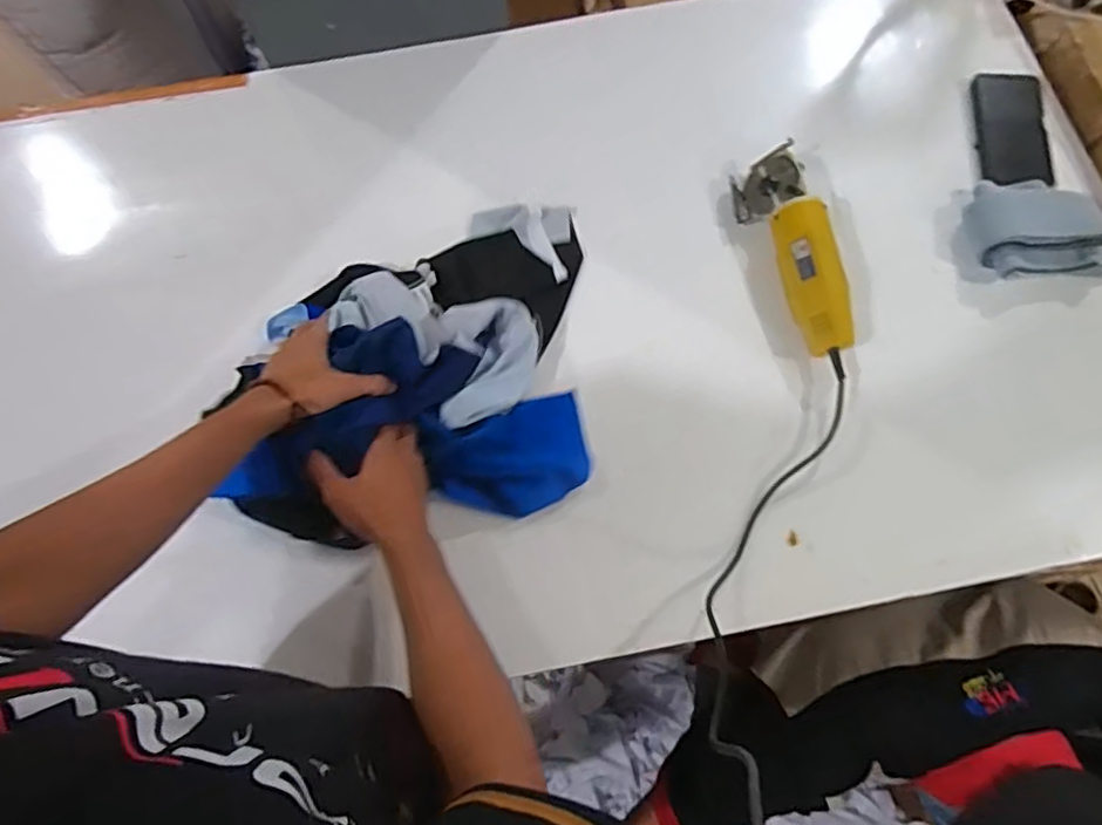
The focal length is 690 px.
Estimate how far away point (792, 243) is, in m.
0.731
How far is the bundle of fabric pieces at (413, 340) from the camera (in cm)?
71.5
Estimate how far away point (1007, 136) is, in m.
0.830
